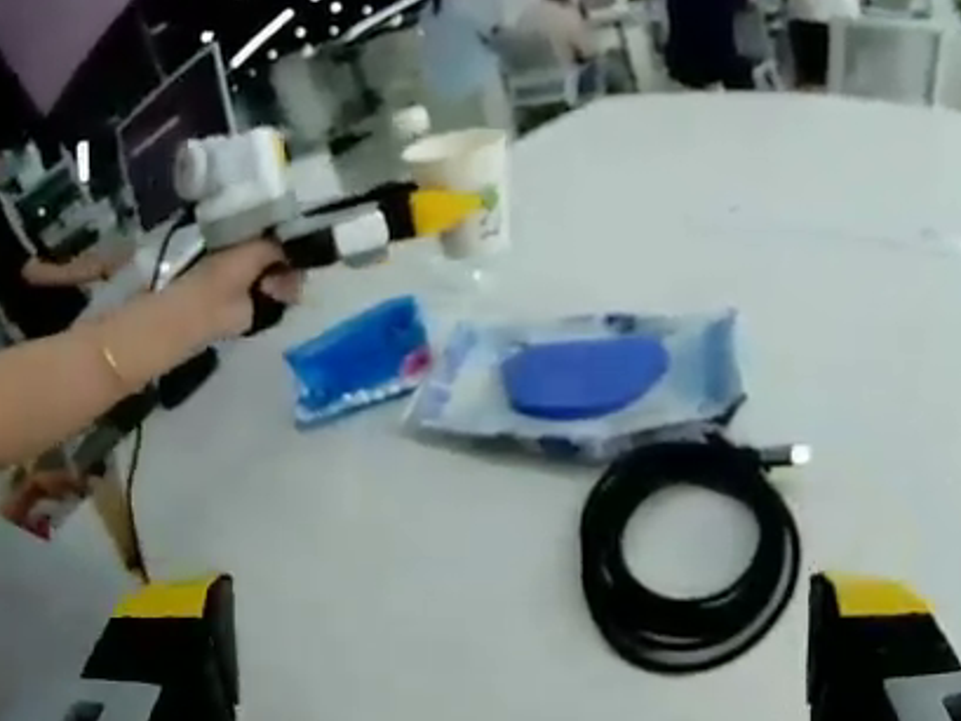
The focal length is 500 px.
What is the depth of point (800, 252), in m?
0.366
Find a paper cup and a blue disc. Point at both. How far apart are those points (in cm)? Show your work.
Paper cup: pixel (464, 160), depth ≈ 30.2 cm
Blue disc: pixel (588, 379), depth ≈ 30.3 cm
Offset in the image plane ≈ 16.0 cm
Depth offset = 30.3 - 30.2 = 0.1 cm
Distance = √(offset in the image plane² + depth offset²) = √(16.0² + 0.1²) = 16.0 cm
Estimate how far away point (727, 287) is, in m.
0.358
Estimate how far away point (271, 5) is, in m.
3.574
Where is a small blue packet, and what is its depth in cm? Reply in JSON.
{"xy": [370, 360], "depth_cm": 39.8}
